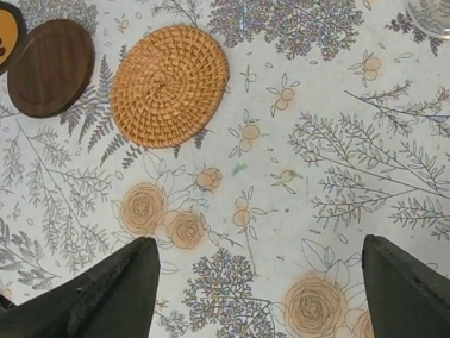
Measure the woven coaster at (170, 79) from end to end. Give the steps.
Real span ≈ 9.9 cm
Edge pixels: (147, 147), (190, 26)
Span in pixels = sqrt((190 - 147)^2 + (147 - 26)^2) = 128 px
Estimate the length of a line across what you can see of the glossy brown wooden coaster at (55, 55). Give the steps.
Real span ≈ 8.7 cm
Edge pixels: (28, 115), (74, 23)
Span in pixels = sqrt((74 - 28)^2 + (115 - 23)^2) = 103 px
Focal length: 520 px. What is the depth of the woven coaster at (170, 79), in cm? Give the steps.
Distance = focal length * real span / span in pixels = 520 * 9.9 / 128 = 40.2 cm
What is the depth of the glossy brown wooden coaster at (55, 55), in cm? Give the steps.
Distance = focal length * real span / span in pixels = 520 * 8.7 / 103 = 43.9 cm
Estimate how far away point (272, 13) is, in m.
0.379
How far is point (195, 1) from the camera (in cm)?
40.6
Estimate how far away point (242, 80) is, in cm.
37.6
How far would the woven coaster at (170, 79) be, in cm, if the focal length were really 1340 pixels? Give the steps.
Distance = focal length * real span / span in pixels = 1340 * 9.9 / 128 = 103.6 cm
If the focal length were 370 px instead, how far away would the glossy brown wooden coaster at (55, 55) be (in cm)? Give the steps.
Distance = focal length * real span / span in pixels = 370 * 8.7 / 103 = 31.3 cm
